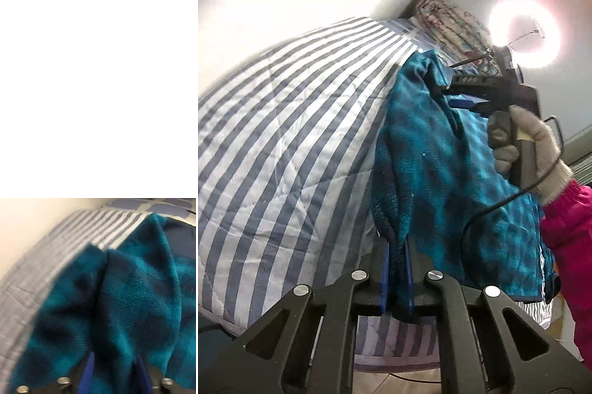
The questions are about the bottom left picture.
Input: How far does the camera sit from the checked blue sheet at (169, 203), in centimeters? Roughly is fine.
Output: 40 centimeters
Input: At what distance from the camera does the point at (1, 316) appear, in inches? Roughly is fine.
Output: 8 inches
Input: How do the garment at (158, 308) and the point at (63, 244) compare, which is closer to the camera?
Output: The garment at (158, 308)
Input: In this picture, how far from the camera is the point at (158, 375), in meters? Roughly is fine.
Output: 0.07 meters
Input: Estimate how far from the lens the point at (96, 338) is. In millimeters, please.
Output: 133 millimeters
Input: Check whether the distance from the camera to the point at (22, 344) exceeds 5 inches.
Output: Yes
